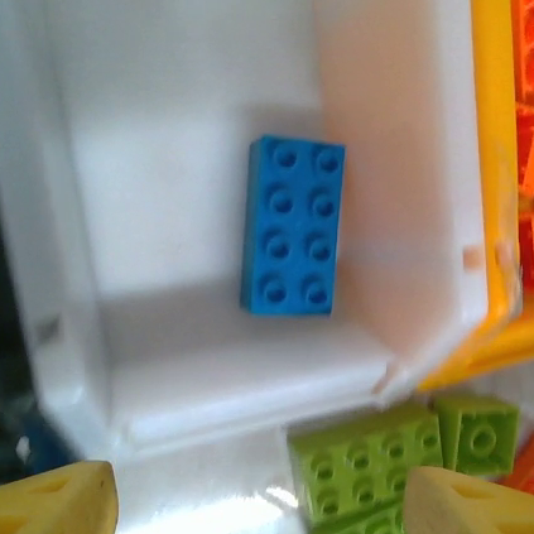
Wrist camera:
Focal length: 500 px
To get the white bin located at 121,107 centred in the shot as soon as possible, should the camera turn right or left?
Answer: left
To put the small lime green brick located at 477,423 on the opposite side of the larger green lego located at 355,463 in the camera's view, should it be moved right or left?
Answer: left
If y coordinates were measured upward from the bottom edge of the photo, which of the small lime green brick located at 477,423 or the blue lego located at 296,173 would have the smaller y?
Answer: the small lime green brick
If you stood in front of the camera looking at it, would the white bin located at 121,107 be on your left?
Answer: no
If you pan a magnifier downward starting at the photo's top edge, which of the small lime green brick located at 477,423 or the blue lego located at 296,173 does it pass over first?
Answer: the blue lego
